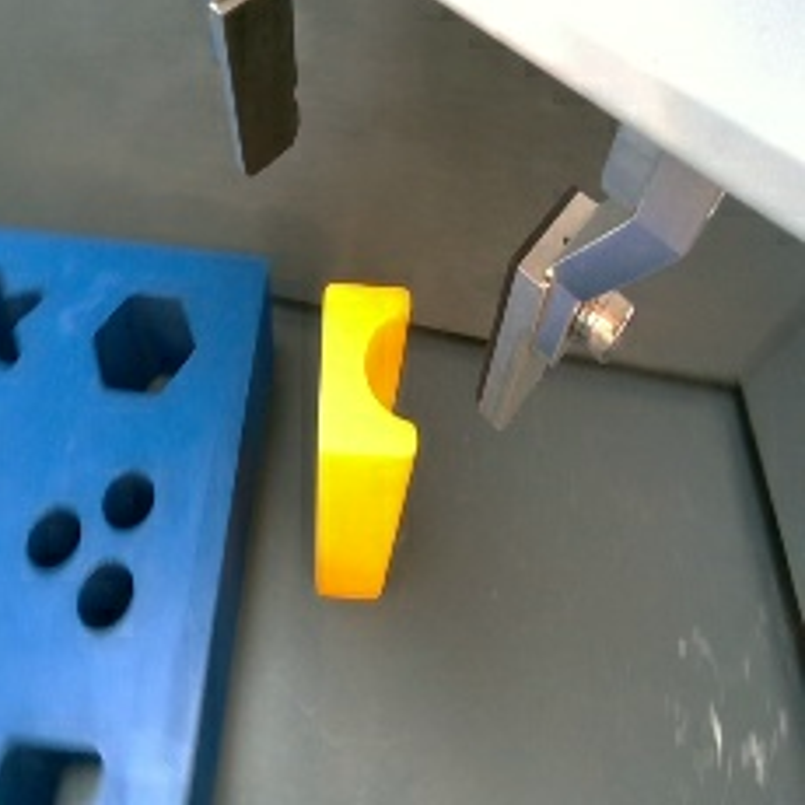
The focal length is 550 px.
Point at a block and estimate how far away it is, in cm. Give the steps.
Location: (365, 453)
Endpoints: (321, 440), (416, 443)
Span in pixels = sqrt((416 - 321)**2 + (443 - 440)**2) = 95 px
Actual span ~ 2.7 cm
Distance from the camera = focal length * actual span / span in pixels = 550 * 2.7 / 95 = 15.6 cm
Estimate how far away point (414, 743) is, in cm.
21.3
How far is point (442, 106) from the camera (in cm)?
27.4
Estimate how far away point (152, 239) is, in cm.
29.8
